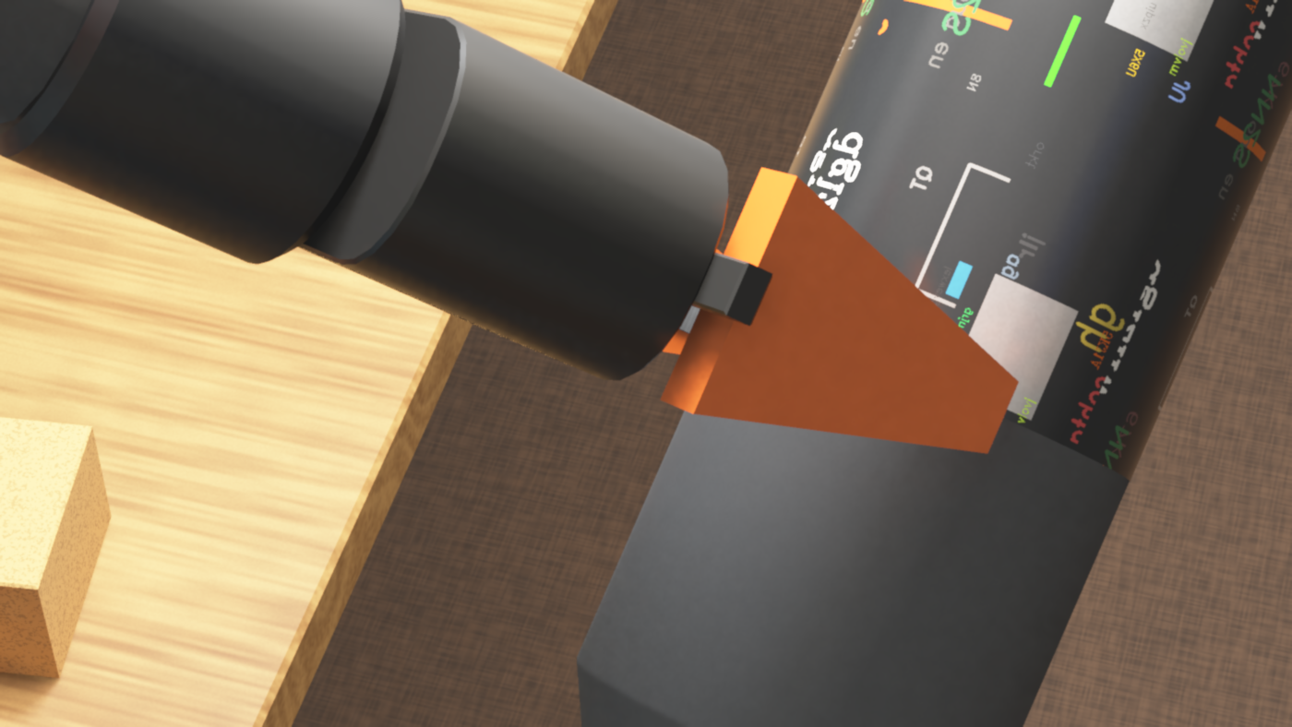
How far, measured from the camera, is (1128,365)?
1.934 ft

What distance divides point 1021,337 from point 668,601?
0.085 m

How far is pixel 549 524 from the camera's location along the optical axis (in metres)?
1.972

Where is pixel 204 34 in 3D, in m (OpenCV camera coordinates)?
(-0.074, -0.055, 0.515)

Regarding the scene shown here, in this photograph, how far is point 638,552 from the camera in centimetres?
60.6

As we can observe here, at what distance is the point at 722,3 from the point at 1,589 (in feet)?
4.875

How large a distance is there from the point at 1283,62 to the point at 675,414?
56.89 inches

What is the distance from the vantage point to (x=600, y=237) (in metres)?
0.524

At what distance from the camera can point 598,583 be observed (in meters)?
1.939

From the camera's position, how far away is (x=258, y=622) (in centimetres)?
92.7

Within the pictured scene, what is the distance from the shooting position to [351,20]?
53.0 cm

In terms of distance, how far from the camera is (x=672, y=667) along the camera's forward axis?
0.585m

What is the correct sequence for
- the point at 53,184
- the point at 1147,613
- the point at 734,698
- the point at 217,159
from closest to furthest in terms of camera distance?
the point at 217,159
the point at 734,698
the point at 53,184
the point at 1147,613

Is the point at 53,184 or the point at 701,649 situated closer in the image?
the point at 701,649

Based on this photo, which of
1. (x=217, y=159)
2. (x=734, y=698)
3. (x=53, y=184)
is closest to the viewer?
(x=217, y=159)

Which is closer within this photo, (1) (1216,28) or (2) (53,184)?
(1) (1216,28)

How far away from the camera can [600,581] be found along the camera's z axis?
76.39 inches

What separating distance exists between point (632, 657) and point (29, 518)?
35.3cm

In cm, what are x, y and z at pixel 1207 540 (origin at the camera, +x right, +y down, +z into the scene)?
(36.0, 11.3, 196.1)

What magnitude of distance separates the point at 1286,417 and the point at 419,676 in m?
0.602

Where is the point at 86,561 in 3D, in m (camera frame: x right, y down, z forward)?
(-0.170, 0.060, 0.930)

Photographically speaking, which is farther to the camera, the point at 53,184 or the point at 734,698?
the point at 53,184

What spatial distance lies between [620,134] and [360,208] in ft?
0.153
